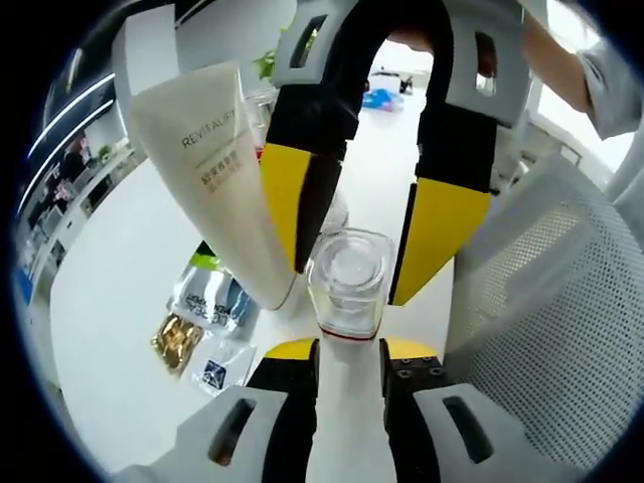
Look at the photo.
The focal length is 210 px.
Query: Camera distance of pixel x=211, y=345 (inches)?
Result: It's about 6.1 inches away.
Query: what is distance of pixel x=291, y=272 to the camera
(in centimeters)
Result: I'd say 15.7 centimeters.
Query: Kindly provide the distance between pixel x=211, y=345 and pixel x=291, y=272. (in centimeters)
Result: About 11.0 centimeters.
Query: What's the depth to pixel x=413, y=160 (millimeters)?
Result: It's roughly 361 millimeters from the lens.
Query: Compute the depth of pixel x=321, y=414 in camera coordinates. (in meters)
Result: Looks like 0.125 meters.
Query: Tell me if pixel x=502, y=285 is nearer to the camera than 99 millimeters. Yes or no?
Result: No.
